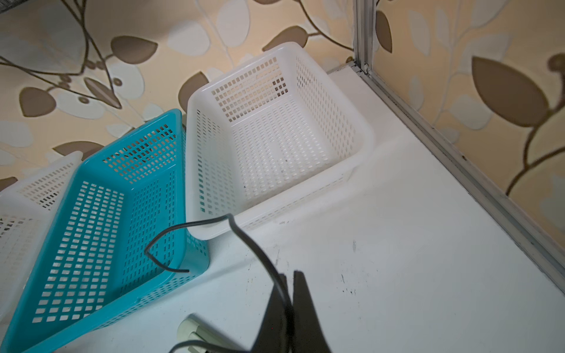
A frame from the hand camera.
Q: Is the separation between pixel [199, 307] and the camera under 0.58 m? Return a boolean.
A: true
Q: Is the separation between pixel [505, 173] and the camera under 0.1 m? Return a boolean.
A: false
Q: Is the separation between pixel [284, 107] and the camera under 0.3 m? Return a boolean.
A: false
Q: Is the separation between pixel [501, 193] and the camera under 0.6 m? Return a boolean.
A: true
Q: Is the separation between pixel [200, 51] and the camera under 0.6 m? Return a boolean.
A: true
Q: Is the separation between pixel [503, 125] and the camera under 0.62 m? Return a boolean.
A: true
